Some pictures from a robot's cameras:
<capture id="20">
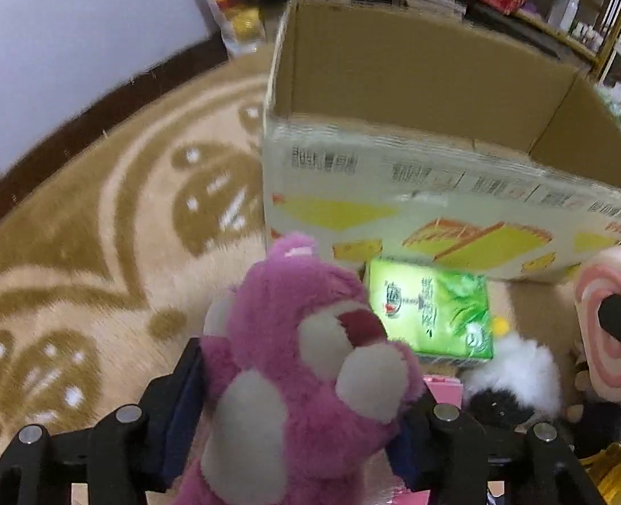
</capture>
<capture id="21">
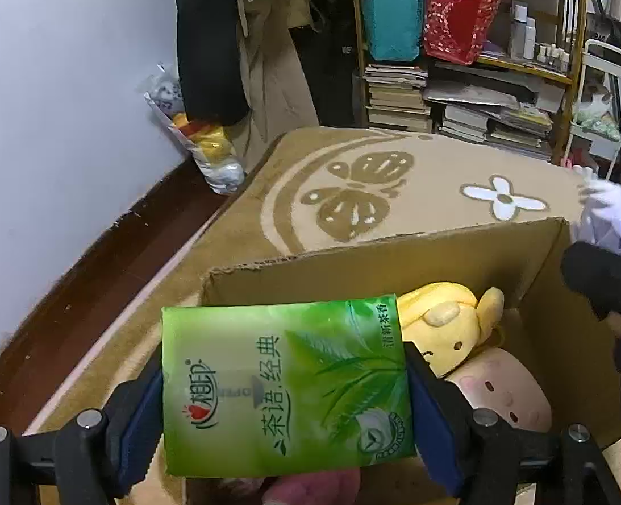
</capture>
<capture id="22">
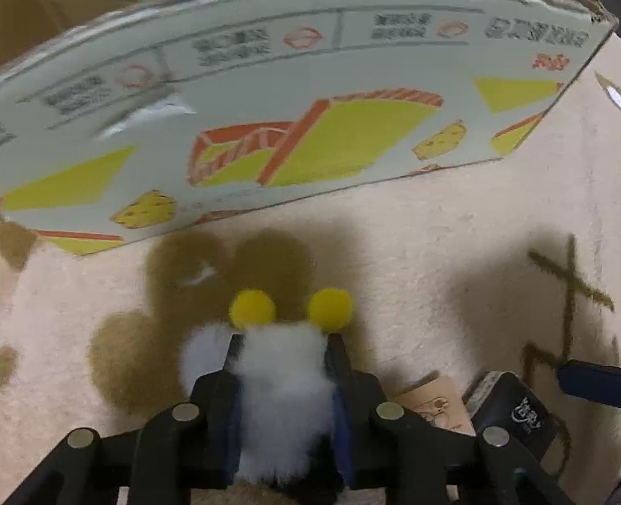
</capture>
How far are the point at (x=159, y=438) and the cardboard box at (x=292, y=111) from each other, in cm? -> Around 9.3 centimetres, point to point.
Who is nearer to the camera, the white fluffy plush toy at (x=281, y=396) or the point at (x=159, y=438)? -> The point at (x=159, y=438) is nearer.
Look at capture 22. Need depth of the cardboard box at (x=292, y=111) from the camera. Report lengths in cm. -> The camera is 9.7 centimetres from the cardboard box at (x=292, y=111).
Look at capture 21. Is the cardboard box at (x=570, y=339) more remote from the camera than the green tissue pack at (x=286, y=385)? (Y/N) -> Y
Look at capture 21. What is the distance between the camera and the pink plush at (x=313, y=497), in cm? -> I'd say 12.6 centimetres.
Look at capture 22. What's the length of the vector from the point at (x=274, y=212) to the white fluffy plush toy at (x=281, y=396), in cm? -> My estimate is 8.6 centimetres.
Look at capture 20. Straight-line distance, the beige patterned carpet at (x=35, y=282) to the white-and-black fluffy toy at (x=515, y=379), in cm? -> Best guess: 30.7 centimetres.
